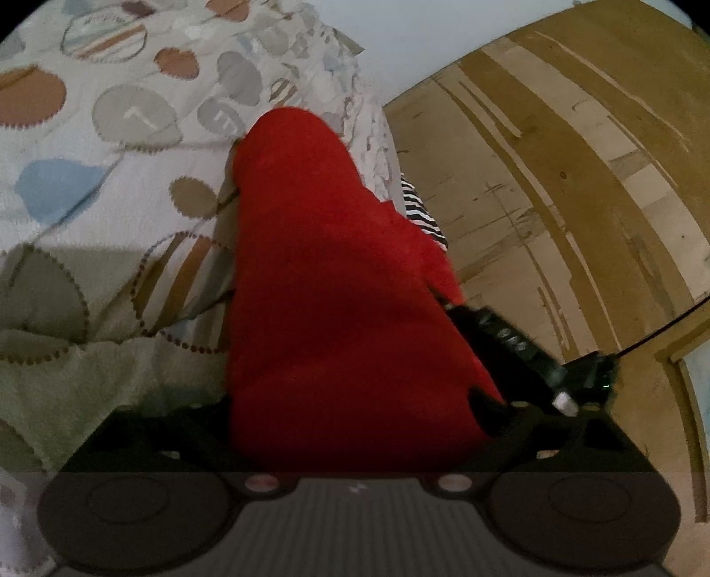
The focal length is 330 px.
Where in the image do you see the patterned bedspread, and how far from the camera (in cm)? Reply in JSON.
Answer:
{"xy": [111, 221], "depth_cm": 12.6}

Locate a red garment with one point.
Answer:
[333,266]

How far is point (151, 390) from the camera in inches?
4.84

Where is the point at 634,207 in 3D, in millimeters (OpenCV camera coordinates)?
(720, -266, 606)

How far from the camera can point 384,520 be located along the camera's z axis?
0.048 meters

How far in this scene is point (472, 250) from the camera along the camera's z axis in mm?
882

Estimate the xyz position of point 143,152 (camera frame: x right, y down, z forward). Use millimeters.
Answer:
(-131, -95, 153)

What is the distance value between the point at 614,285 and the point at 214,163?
0.827 metres

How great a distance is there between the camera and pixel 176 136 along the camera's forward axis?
7.06 inches

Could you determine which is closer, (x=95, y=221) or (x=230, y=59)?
(x=95, y=221)

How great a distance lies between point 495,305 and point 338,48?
0.710 m

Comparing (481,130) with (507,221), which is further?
(481,130)

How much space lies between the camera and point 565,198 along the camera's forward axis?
0.739m

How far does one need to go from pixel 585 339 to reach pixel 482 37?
1342 mm

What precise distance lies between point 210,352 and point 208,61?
26.7 cm

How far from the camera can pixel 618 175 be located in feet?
2.113

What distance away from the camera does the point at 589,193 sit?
2.282 feet

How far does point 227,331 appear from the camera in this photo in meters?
0.173

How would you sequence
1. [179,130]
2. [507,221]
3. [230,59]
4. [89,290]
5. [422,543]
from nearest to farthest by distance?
[422,543], [89,290], [179,130], [230,59], [507,221]
